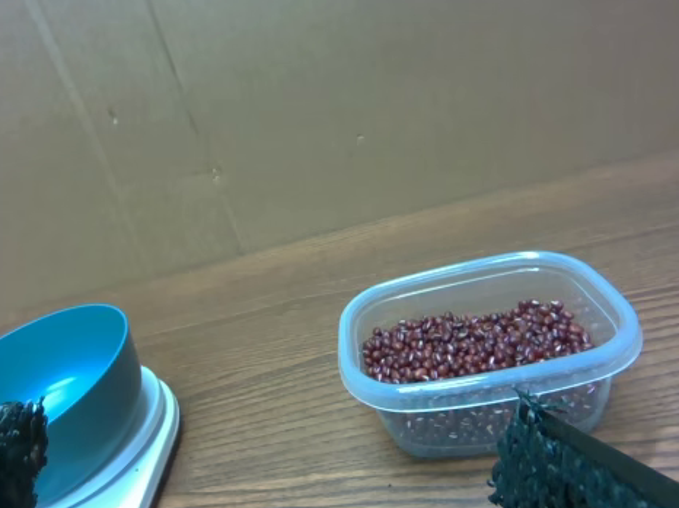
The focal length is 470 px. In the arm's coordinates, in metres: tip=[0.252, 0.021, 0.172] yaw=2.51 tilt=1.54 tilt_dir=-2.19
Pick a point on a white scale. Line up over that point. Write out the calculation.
White scale: at (115, 494)
Spot straight below the gripper: below the image
Error right in the image ≈ -0.168 m
Error up in the image ≈ 0.138 m
Image right, in the arm's axes = (cos(yaw), sin(yaw)) = (cos(2.51), sin(2.51)) = (-0.807, 0.590)
Image up, in the arm's axes = (-sin(yaw), cos(yaw)) = (-0.590, -0.807)
Move = error right · image right + error up · image up = -0.168 · (-0.807, 0.590) + 0.138 · (-0.590, -0.807) = (0.054, -0.210) m
Goal = tip + move = (0.252, 0.021) + (0.054, -0.210) = (0.306, -0.189) m
Distance to move = √(0.054² + (-0.210)²) = 0.217 m
Lined up to begin with (within 0.02 m)? 0.217 ≥ 0.02, so no
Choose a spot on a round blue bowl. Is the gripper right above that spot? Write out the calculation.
Round blue bowl: at (64, 360)
Spot straight below the gripper: below the image
Error right in the image ≈ -0.235 m
Error up in the image ≈ 0.250 m
Image right, in the arm's axes = (cos(yaw), sin(yaw)) = (cos(2.51), sin(2.51)) = (-0.807, 0.590)
Image up, in the arm's axes = (-sin(yaw), cos(yaw)) = (-0.590, -0.807)
Move = error right · image right + error up · image up = -0.235 · (-0.807, 0.590) + 0.250 · (-0.590, -0.807) = (0.042, -0.340) m
Goal = tip + move = (0.252, 0.021) + (0.042, -0.340) = (0.294, -0.319) m
Distance to move = √(0.042² + (-0.340)²) = 0.343 m
Lined up (within 0.02 m)? 0.343 ≥ 0.02, so no
